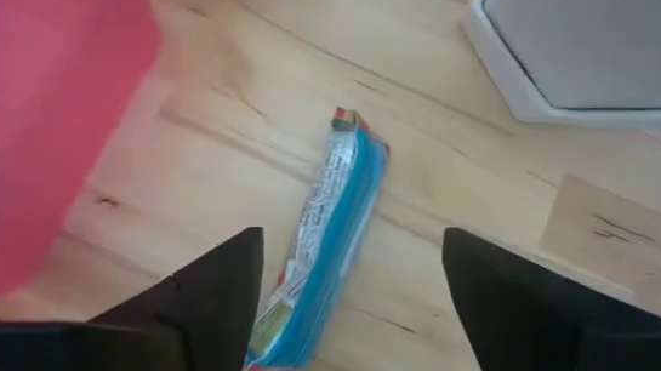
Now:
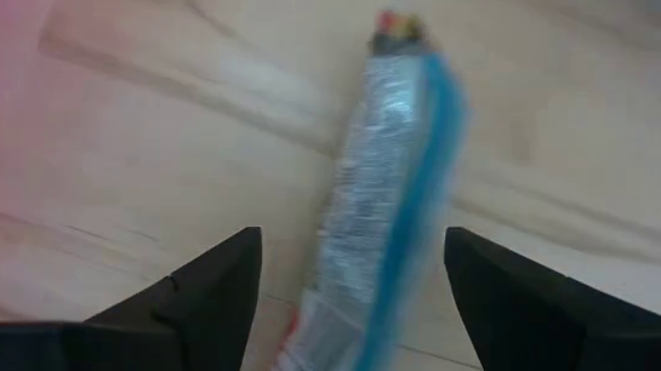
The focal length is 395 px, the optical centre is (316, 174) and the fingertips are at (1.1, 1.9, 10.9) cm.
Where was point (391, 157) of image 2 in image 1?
[336, 182]
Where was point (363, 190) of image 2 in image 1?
[321, 200]
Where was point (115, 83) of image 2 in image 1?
[198, 137]
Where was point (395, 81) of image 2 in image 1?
[343, 143]
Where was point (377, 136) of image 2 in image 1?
[331, 171]
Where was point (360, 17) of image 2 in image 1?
[329, 109]
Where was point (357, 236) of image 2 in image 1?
[317, 225]
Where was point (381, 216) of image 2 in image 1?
[329, 214]
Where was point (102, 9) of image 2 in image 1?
[194, 96]
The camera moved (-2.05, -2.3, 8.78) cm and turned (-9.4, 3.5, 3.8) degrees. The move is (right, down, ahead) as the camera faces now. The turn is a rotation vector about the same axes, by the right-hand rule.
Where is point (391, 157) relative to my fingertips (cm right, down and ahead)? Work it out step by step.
Same point in image 1: (336, 182)
Lens distortion: small
Corrected for the turn = (336, 182) rotated by (9.4, -3.5, -3.8) degrees = (310, 116)
Parallax in x = 310 - 391 = -81 px
Pixels from centre = 310 - 316 = -6 px
Depth = (focal length · move right - pixels from centre · move ahead) / parallax = (395 · (-2.05) - (-6) · 8.78) / (-81) = (-809.75 - (-52.68)) / (-81) = -757.07 / (-81) = 9.3 cm
Right of the camera = (x - centre x) · depth / focal length = (391 - 316) · 9.3 / 395 = 1.8 cm
Down from the camera = (y - centre y) · depth / focal length = (157 - 174) · 9.3 / 395 = -0.4 cm
Offset = (right, down, depth) - fingertips = (1.8, -0.4, 9.3) - (1.1, 1.9, 10.9) = (0.7, -2.3, -1.6) cm
Between the fingers? no
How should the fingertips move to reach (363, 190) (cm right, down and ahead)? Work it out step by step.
Same point in image 1: (321, 200)
Lens distortion: small
Corrected for the turn = (321, 200) rotated by (9.4, -3.5, -3.8) degrees = (296, 135)
Parallax in x = 296 - 363 = -67 px
Pixels from centre = 296 - 316 = -20 px
Depth = (focal length · move right - pixels from centre · move ahead) / parallax = (395 · (-2.05) - (-20) · 8.78) / (-67) = (-809.75 - (-175.6)) / (-67) = -634.15 / (-67) = 9.5 cm
Right of the camera = (x - centre x) · depth / focal length = (363 - 316) · 9.5 / 395 = 1.1 cm
Down from the camera = (y - centre y) · depth / focal length = (190 - 174) · 9.5 / 395 = 0.4 cm
Offset = (right, down, depth) - fingertips = (1.1, 0.4, 9.5) - (1.1, 1.9, 10.9) = (0.0, -1.5, -1.4) cm
Between the fingers? no
